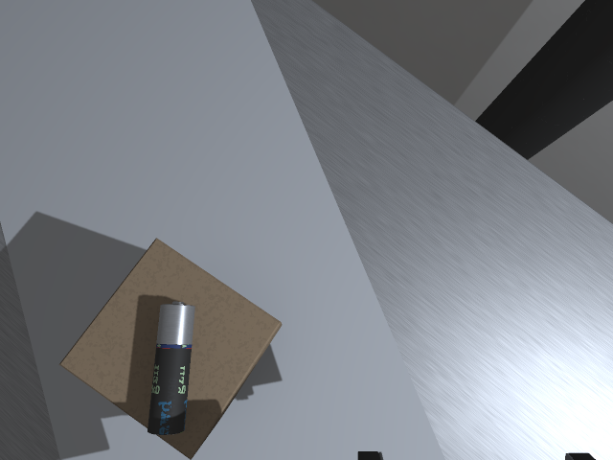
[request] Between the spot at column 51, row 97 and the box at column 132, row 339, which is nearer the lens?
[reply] box at column 132, row 339
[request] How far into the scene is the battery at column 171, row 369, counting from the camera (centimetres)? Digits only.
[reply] 17.1
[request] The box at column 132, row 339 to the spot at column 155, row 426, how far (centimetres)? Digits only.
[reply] 3.9
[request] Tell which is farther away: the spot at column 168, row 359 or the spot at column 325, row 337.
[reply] spot at column 325, row 337
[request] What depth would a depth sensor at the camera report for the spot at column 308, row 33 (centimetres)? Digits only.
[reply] 33.8
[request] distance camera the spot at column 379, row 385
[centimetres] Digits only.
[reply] 28.0
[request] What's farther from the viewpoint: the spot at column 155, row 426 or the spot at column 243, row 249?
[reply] spot at column 243, row 249
